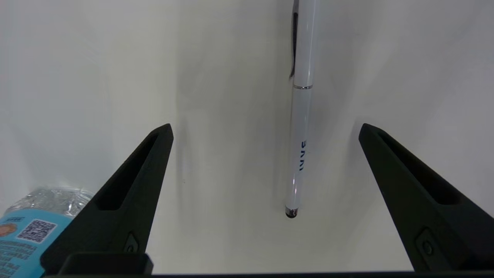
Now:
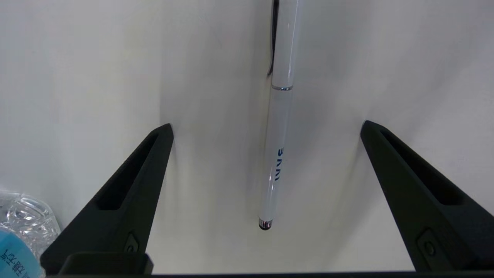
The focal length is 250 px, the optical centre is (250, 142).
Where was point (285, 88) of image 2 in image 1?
[306, 87]
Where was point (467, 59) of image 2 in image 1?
[475, 51]
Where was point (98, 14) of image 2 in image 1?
[146, 33]
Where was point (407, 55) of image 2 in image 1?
[417, 51]
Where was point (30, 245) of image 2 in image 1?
hidden
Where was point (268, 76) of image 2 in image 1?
[290, 77]
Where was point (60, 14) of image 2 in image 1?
[117, 35]
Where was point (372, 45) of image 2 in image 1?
[383, 44]
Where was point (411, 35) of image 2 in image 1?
[419, 32]
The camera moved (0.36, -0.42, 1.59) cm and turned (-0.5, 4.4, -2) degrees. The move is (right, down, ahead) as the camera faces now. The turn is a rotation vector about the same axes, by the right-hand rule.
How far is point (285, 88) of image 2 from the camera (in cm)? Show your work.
Match in image 1: (306, 87)
Lens distortion: small
With the camera's turn undone = (306, 87) rotated by (0.5, -4.4, 2) degrees = (288, 87)
Disparity in x = 288 - 285 = 3 px, too small to triangulate
Estimated depth: about 11.1 cm
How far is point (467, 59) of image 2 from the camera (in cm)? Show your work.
Match in image 1: (475, 51)
Lens distortion: small
With the camera's turn undone = (475, 51) rotated by (0.5, -4.4, 2) degrees = (446, 61)
Disparity in x = 446 - 467 = -21 px
Pixels from centre = 446 - 250 = 196 px
Depth = (focal length * move right - pixels from centre * move ahead) / disparity = (250 * 0.36 - 196 * 1.59) / (-21) = (90 - 311.64) / (-21) = -221.64 / (-21) = 10.6 cm
